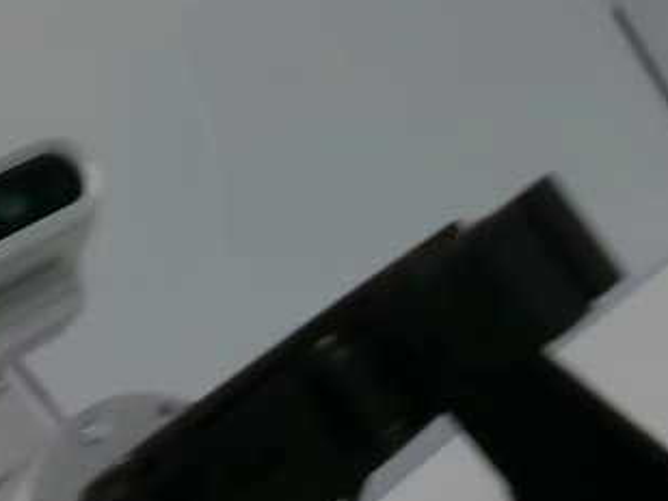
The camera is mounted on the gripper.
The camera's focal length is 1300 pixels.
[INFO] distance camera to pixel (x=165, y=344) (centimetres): 73.9
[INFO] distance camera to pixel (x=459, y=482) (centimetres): 72.9
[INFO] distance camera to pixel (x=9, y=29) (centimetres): 68.9
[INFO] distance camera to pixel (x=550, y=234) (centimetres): 15.4
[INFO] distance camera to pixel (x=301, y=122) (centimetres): 73.9
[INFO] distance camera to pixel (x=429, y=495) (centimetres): 73.7
